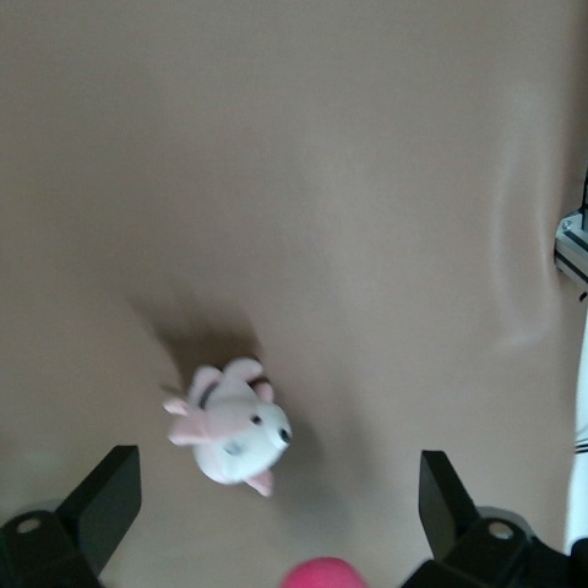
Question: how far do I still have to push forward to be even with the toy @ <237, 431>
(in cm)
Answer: 38.2 cm

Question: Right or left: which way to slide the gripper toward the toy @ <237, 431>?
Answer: left

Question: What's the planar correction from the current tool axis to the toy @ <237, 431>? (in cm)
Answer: 7.6 cm to the left / 12.7 cm down

